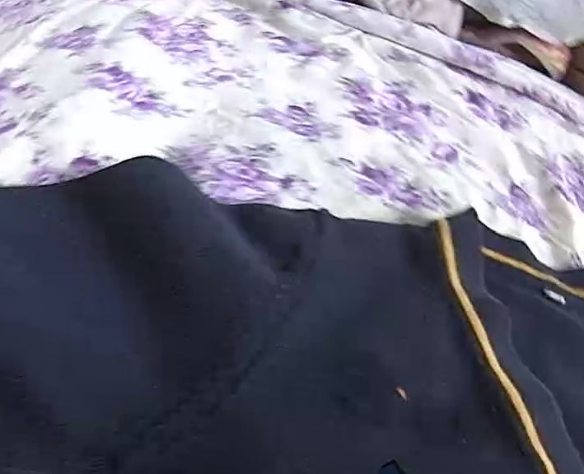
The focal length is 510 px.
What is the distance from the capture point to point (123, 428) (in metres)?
0.121

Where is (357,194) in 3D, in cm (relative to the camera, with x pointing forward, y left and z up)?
(27.4, -3.6, 2.3)

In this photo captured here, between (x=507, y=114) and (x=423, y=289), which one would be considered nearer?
(x=423, y=289)

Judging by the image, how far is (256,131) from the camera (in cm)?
29.4

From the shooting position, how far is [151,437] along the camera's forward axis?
4.79 inches

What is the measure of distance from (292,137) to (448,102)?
0.510 feet

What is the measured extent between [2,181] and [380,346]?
0.540 ft

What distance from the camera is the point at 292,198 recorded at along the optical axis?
0.834 feet

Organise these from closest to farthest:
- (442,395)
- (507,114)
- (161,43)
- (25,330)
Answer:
(25,330)
(442,395)
(161,43)
(507,114)

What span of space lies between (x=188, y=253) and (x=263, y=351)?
45mm

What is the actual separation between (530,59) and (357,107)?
0.342 metres

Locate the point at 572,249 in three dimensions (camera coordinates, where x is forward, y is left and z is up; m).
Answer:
(0.299, -0.187, 0.000)

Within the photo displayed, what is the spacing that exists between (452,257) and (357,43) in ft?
0.826

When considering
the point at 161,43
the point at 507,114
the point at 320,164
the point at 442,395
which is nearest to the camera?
the point at 442,395

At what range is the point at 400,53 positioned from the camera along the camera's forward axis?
411 millimetres

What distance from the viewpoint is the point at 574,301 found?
0.253 m

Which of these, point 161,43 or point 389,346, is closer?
point 389,346

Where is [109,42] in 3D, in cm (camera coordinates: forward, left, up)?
(31.2, 11.5, 13.7)

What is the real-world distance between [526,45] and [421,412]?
53.9cm

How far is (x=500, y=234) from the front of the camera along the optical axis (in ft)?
0.887

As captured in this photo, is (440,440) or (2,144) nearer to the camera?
(440,440)

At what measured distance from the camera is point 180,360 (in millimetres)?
142

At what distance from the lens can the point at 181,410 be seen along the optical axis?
5.11 inches
